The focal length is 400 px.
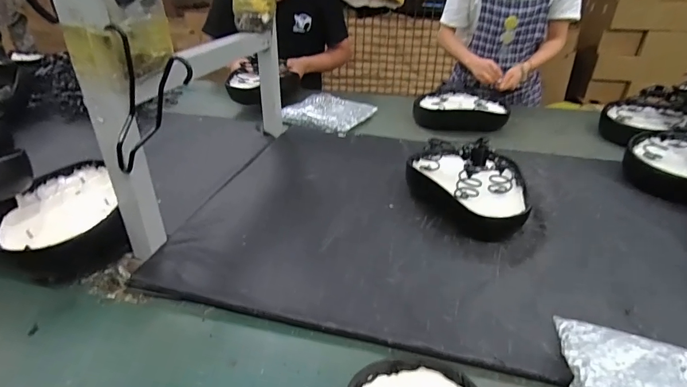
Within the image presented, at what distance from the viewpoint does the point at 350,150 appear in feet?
3.33

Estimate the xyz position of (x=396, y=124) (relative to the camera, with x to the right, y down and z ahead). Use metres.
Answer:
(0.165, -0.214, 1.231)

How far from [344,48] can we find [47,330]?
1344 mm

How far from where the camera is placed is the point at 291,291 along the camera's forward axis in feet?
1.95

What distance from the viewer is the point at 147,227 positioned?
0.64 metres

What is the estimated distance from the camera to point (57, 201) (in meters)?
0.70

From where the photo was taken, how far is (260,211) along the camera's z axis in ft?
2.50

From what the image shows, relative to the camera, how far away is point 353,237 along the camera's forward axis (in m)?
0.69

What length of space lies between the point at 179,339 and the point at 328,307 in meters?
0.21

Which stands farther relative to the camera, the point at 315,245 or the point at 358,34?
the point at 358,34

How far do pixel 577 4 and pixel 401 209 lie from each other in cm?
100.0

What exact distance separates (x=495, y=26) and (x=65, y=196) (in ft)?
4.19

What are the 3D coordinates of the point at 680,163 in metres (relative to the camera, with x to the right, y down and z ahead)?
(0.730, -0.064, 0.855)

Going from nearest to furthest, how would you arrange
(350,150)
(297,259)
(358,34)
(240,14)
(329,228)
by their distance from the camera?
(297,259) < (329,228) < (240,14) < (350,150) < (358,34)

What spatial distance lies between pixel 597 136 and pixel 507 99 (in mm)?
321

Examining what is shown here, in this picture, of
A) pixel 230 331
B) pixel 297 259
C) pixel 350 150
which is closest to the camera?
pixel 230 331

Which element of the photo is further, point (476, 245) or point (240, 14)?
point (240, 14)

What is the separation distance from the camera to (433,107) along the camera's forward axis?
1.20 m

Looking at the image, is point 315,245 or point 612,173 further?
point 612,173

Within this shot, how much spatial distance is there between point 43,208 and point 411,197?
68.0 centimetres

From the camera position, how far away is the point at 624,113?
1.14 m

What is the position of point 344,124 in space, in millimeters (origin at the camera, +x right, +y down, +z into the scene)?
(4, -201, 1157)

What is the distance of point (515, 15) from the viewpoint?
126.5 centimetres
